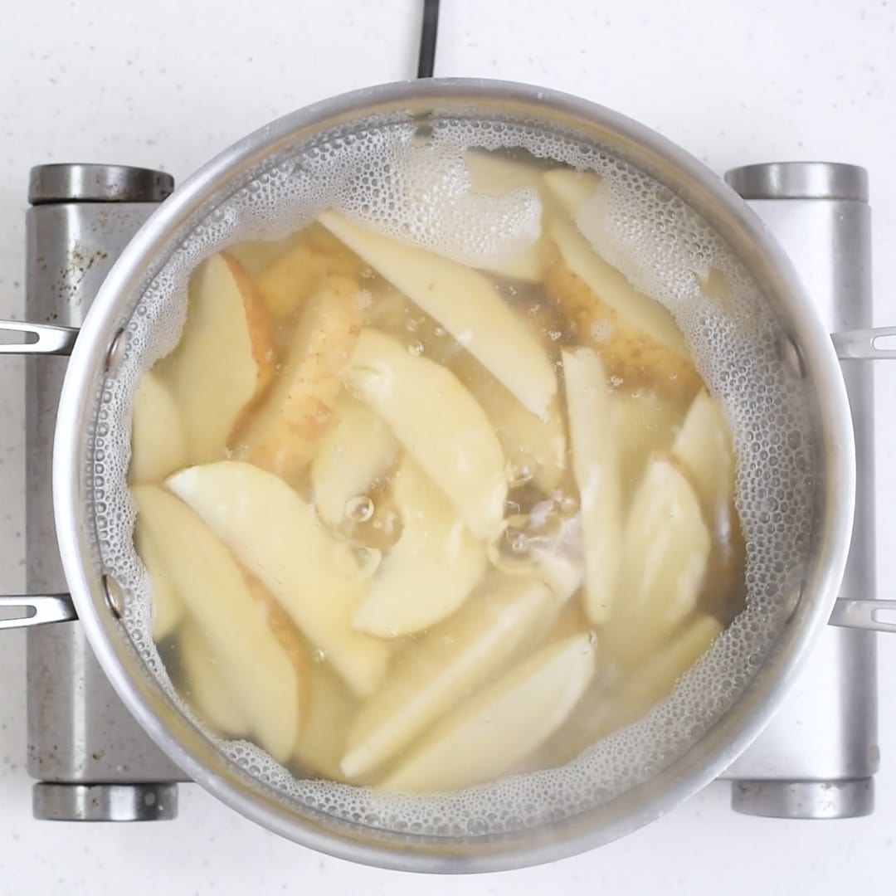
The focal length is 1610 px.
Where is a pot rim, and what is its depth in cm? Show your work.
Pixel: (719, 734)
Edge pixels: (58, 449), (849, 508)
Size in pixels = sqrt((849 - 58)^2 + (508 - 449)^2) = 793 px
Physical size: about 26.0 cm
Depth = focal length * physical size / size in pixels = 1610 * 26.0 / 793 = 52.8 cm
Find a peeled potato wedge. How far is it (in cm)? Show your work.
Pixel: (595, 478)
Edge pixels: (584, 348), (606, 620)
Size in pixels = sqrt((606 - 584)^2 + (620 - 348)^2) = 273 px
Physical size: about 9.1 cm
Depth = focal length * physical size / size in pixels = 1610 * 9.1 / 273 = 53.7 cm
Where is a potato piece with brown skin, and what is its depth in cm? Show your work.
Pixel: (304, 383)
Edge pixels: (267, 469), (349, 278)
Size in pixels = sqrt((349 - 267)^2 + (469 - 278)^2) = 208 px
Physical size: about 7.0 cm
Depth = focal length * physical size / size in pixels = 1610 * 7.0 / 208 = 54.2 cm
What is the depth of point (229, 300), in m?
0.541
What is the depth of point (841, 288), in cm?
59.3
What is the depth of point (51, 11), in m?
0.635
